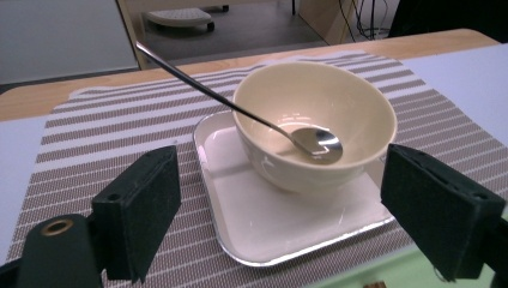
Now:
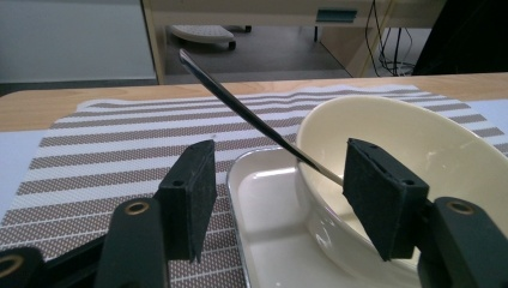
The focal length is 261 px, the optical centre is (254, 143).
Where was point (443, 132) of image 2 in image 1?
[349, 83]
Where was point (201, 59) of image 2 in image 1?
[182, 43]
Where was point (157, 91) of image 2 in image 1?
[136, 76]
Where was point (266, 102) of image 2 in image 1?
[229, 76]
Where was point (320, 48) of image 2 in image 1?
[299, 21]
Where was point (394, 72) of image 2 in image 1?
[372, 38]
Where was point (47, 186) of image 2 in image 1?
[57, 155]
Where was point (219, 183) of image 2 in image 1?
[190, 141]
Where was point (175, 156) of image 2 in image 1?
[154, 126]
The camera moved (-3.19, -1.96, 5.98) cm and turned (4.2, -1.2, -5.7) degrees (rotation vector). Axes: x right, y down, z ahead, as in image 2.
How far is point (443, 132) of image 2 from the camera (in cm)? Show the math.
Match in image 1: (349, 83)
Lens distortion: small
With the camera's turn undone = (349, 83) rotated by (-4.2, 1.2, 5.7) degrees = (359, 112)
Disparity in x = 359 - 443 = -84 px
Pixels from centre = 359 - 254 = 105 px
Depth = (focal length · move right - pixels from centre · move ahead) / disparity = (261 · (-3.19) - 105 · 5.98) / (-84) = (-832.59 - 627.9) / (-84) = -1460.49 / (-84) = 17.4 cm
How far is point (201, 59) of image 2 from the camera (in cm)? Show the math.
Match in image 1: (182, 43)
Lens distortion: small
With the camera's turn undone = (182, 43) rotated by (-4.2, 1.2, 5.7) degrees = (199, 59)
Disparity in x = 199 - 201 = -2 px, too small to triangulate
Depth ≈ 157.7 cm
